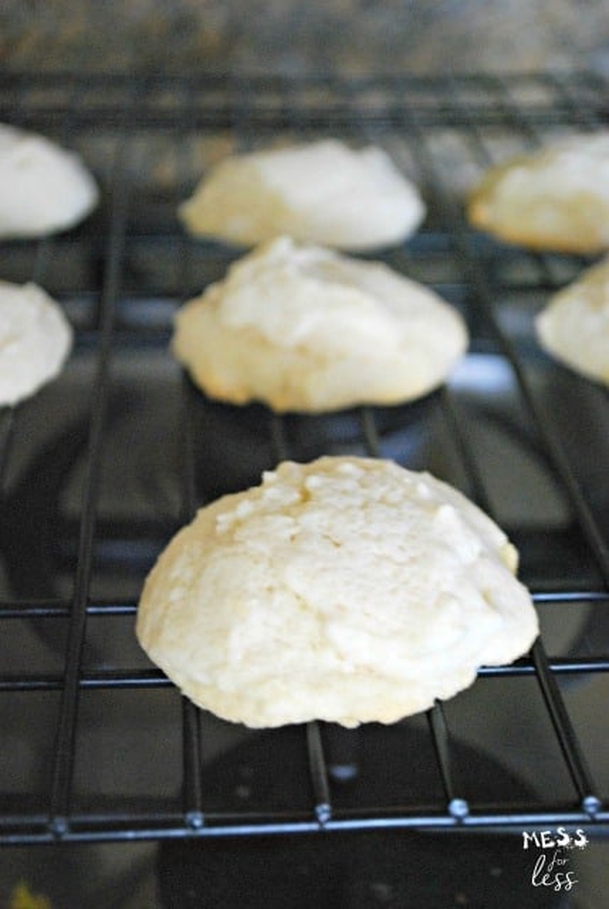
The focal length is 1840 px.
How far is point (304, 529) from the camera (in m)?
0.297
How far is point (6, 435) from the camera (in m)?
0.354
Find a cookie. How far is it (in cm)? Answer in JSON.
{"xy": [335, 597], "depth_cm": 28.7}
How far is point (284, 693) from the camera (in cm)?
28.2
